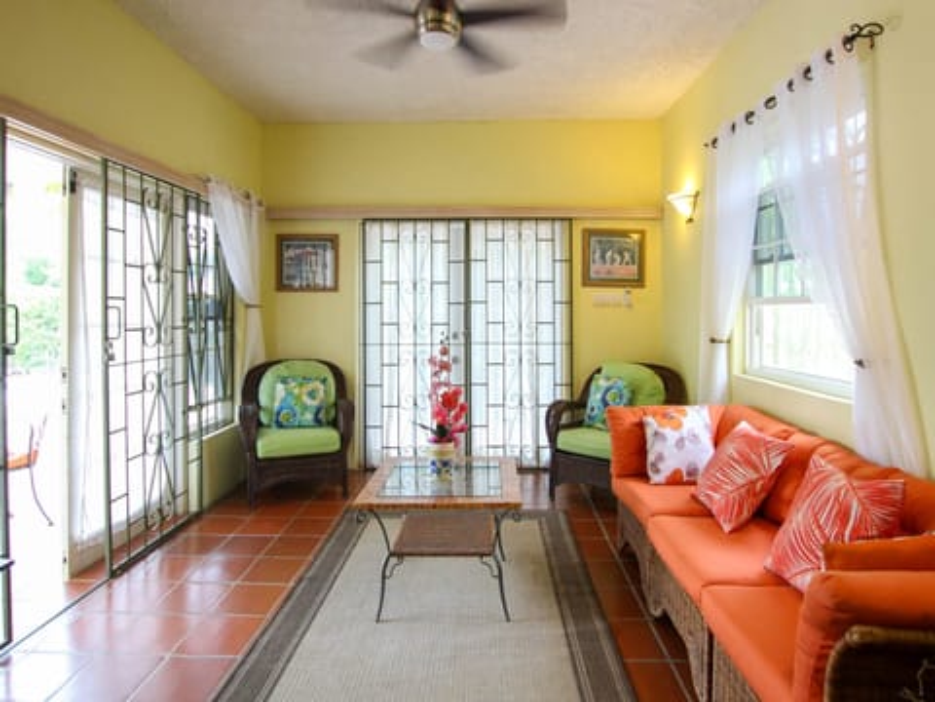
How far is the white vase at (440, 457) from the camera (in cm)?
311.9
